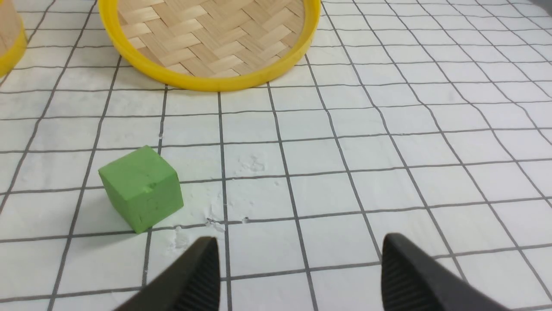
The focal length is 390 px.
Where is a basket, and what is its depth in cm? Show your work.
Position in the image: (211, 46)
Edge pixels: (114, 45), (309, 45)
Apparent span = 309 - 114 = 195 px
Real span: about 17.7 cm
Distance from the camera = focal length * real span / apparent span = 390 * 17.7 / 195 = 35.4 cm
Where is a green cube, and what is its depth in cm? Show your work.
Position in the image: (139, 176)
Edge pixels: (124, 156), (163, 218)
Apparent span = sqrt((163 - 124)^2 + (218 - 156)^2) = 73 px
Real span: about 4.5 cm
Distance from the camera = focal length * real span / apparent span = 390 * 4.5 / 73 = 24.0 cm
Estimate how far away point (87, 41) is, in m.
0.411
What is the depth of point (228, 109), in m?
0.342
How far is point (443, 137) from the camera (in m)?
0.329
